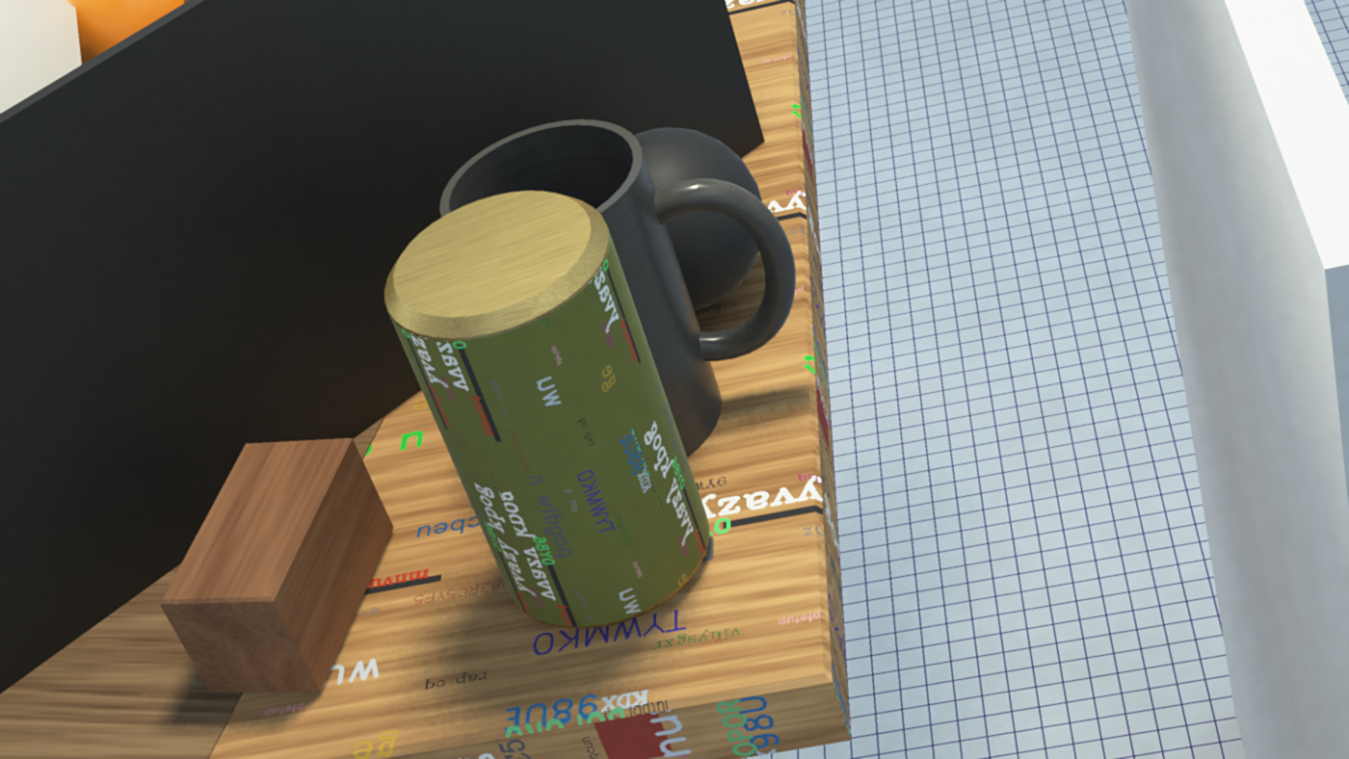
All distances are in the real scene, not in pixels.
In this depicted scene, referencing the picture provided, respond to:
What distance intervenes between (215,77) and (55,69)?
0.08m

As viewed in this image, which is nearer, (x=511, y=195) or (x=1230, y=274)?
(x=511, y=195)

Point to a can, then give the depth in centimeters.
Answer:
(550, 406), 60.6 centimeters

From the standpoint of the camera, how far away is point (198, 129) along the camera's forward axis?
68.8 centimetres

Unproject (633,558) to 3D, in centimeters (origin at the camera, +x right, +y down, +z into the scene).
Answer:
(-1.2, 5.3, 64.5)

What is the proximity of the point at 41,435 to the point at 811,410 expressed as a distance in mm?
246

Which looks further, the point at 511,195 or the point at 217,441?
the point at 217,441

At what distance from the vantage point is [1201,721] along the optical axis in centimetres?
139.5

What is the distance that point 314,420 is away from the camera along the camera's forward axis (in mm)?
756

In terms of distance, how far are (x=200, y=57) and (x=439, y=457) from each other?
0.16 m

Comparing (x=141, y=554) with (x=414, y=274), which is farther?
(x=141, y=554)

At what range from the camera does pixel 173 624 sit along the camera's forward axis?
666 mm

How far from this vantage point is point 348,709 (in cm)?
66.5

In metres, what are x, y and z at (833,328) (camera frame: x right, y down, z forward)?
(0.132, -0.042, 1.812)

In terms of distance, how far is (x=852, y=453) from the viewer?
1.69 m

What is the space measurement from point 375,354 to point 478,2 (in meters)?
0.13

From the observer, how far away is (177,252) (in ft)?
2.29

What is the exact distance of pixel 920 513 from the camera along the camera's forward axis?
1612 millimetres
